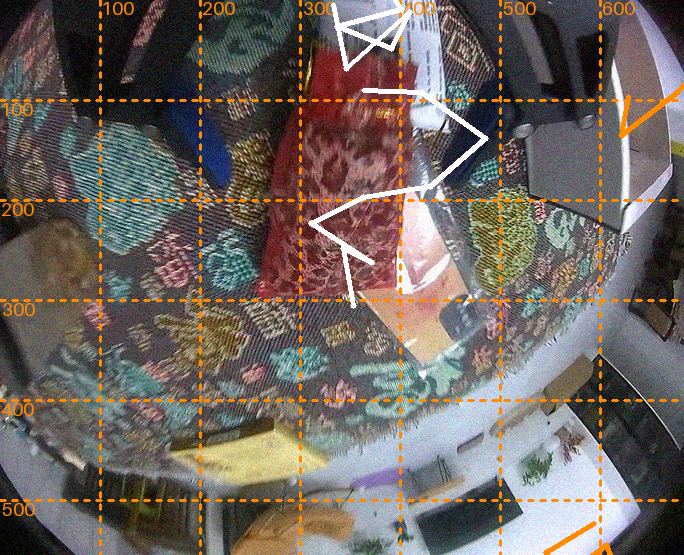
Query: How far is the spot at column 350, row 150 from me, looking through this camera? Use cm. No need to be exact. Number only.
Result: 10
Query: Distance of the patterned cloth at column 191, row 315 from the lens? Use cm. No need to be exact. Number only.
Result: 18
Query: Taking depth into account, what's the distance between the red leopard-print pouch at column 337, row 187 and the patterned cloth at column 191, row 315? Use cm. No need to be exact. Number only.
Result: 16
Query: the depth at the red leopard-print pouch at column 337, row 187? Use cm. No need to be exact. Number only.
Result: 11
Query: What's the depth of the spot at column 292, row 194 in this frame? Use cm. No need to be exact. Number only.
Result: 11
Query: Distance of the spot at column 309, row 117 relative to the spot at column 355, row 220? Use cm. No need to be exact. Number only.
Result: 5
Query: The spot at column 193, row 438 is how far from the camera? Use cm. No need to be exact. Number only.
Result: 25
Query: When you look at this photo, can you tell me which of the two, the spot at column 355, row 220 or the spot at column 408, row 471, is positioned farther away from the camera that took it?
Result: spot at column 408, row 471
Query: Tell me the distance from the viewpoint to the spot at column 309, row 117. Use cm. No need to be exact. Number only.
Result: 10
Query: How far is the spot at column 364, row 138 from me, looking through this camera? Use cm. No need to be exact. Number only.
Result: 10
